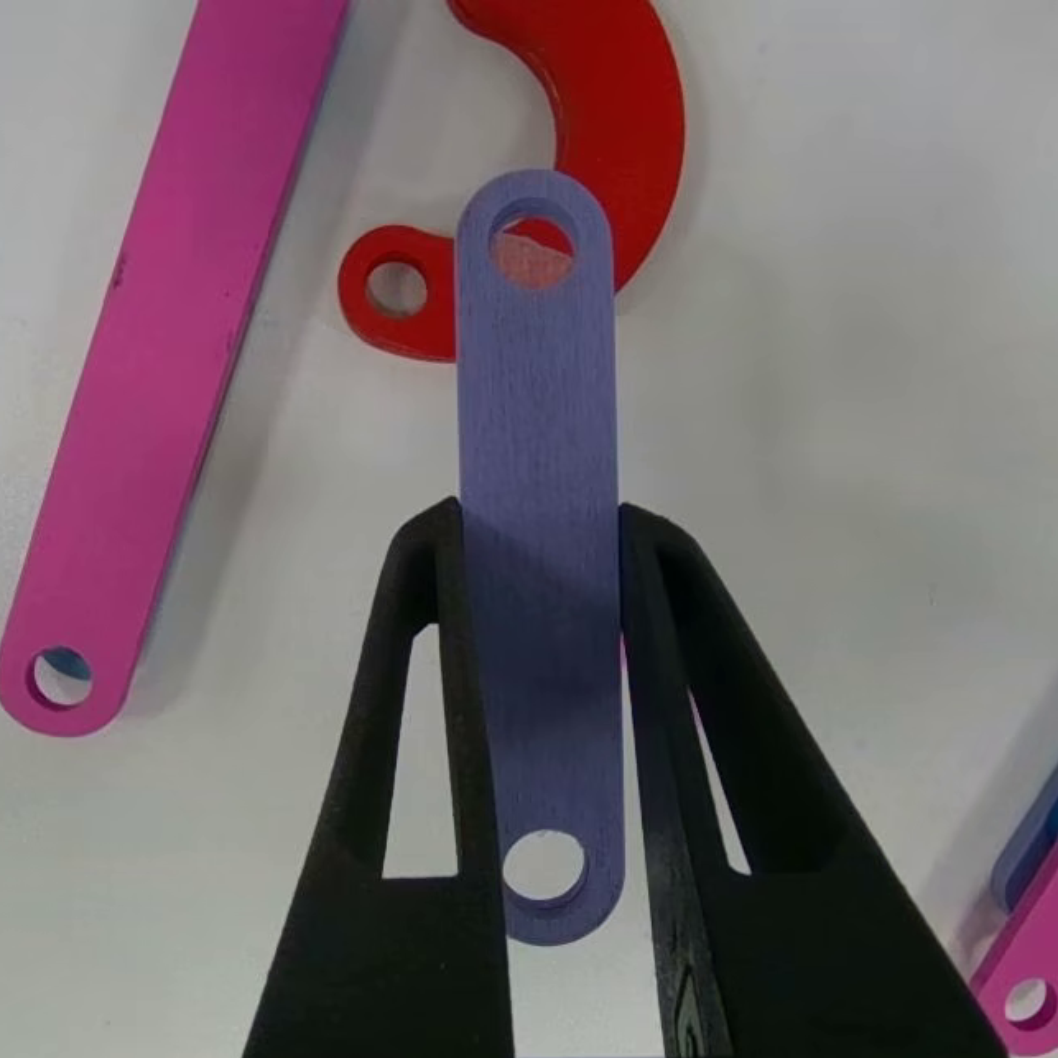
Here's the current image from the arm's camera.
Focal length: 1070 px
<question>In a list sorted by increasing x-coordinate, would an object exactly at the image centre come before or after the pink strip @ (165,346)?</question>
<answer>after</answer>
<question>Which half of the picture would contain the pink strip @ (165,346), left or right, after a flip that keeps the left and right edges where they are?</question>
<answer>left</answer>
<question>If the picture were flipped upside down, would the red curve @ (619,114) be below the pink strip @ (165,346)?</question>
<answer>yes</answer>
<question>If rows were numbered upward starting from the bottom edge, which of the pink strip @ (165,346) or the red curve @ (619,114) would be in a lower-numbered row?</question>
<answer>the pink strip</answer>
